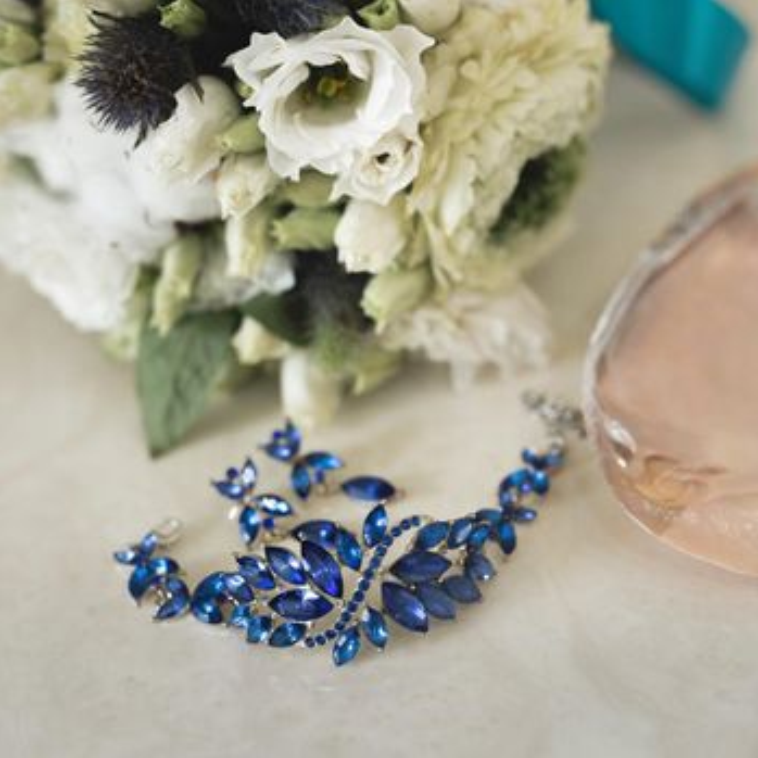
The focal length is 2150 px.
Input: Camera distance of the small blue earring at (320, 470)?
Output: About 46.7 cm
Input: How far away does the point at (198, 494) sit from the point where this was shot?
Output: About 46.9 cm
Input: Distance of the point at (302, 42) from the lens?
Output: About 42.1 cm
Input: Please report the distance between the lens and the point at (114, 596).
Output: About 45.0 cm
Input: Along the viewing direction, how far away is the point at (491, 222)?
Output: About 46.4 cm
Input: Distance, the point at (198, 494) to the small blue earring at (320, 470)?
Output: About 2.7 cm
Input: How far are the point at (114, 596) and the point at (491, 222) from each other?
Output: About 11.3 cm
